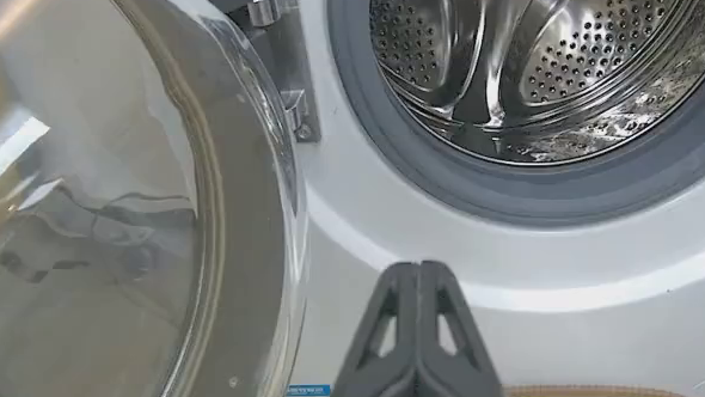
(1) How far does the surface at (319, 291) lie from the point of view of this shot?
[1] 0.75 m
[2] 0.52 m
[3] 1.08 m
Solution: [2] 0.52 m
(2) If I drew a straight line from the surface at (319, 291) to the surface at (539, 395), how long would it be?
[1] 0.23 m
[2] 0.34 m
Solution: [1] 0.23 m
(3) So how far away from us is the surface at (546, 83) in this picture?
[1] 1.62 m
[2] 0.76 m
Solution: [2] 0.76 m
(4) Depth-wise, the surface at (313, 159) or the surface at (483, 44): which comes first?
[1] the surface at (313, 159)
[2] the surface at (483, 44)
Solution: [1] the surface at (313, 159)
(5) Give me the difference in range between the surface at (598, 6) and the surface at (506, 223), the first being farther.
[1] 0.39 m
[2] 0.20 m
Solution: [2] 0.20 m
